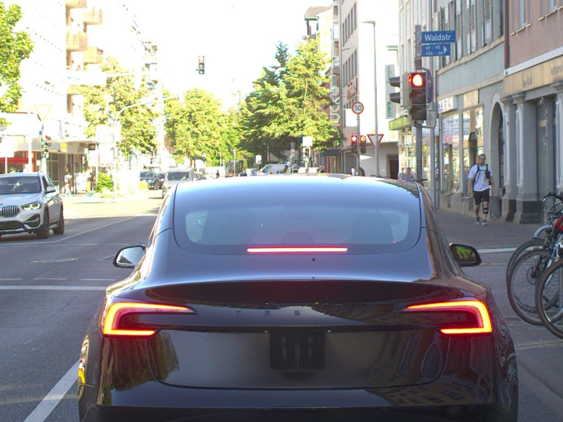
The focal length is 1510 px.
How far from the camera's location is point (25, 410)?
31.4ft

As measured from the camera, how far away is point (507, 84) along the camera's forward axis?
42.2m

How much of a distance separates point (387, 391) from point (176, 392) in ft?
2.62

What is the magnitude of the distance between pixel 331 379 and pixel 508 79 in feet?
120

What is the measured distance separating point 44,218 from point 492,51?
16.1 m

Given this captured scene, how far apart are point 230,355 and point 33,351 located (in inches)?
276

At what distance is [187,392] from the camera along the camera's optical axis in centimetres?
581

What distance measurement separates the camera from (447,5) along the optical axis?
184ft

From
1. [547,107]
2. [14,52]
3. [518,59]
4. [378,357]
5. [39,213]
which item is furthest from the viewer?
[14,52]

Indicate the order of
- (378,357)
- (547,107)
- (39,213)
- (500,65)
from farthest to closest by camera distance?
(500,65) → (547,107) → (39,213) → (378,357)

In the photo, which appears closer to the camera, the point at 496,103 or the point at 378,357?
the point at 378,357

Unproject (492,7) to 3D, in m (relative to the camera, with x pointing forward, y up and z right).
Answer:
(44.85, 6.00, 6.26)

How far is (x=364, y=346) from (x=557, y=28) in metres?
29.9

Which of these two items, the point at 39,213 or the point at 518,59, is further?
the point at 518,59

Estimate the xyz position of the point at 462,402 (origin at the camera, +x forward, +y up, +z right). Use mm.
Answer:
(5749, -722, 689)

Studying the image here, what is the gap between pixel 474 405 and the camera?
5.68 meters

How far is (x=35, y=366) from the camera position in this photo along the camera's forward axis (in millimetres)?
11544

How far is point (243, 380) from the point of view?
5716 mm

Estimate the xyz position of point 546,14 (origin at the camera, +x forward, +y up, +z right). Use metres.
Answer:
(36.23, 4.68, 6.36)

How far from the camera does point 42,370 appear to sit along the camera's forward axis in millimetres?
11445

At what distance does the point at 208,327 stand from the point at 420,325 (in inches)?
31.7

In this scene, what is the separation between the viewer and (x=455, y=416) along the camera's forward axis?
579 centimetres
